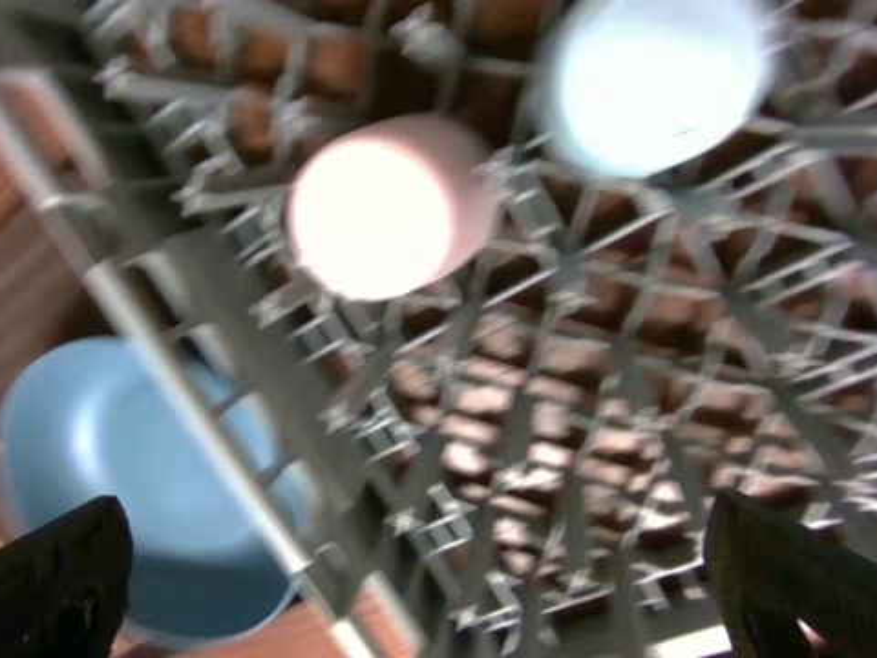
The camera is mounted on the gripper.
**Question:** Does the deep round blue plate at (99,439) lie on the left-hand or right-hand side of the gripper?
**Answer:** left

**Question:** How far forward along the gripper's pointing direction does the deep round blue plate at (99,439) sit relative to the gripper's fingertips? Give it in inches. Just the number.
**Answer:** 9.9

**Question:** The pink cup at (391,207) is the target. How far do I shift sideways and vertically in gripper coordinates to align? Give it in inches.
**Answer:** left 0.2, up 1.0

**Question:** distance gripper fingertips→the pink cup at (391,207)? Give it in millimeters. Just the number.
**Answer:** 125

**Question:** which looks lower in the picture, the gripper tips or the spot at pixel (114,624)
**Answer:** the spot at pixel (114,624)

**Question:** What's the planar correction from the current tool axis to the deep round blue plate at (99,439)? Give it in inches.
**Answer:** left 8.0, down 6.3

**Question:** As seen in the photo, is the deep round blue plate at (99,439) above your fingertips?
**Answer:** yes

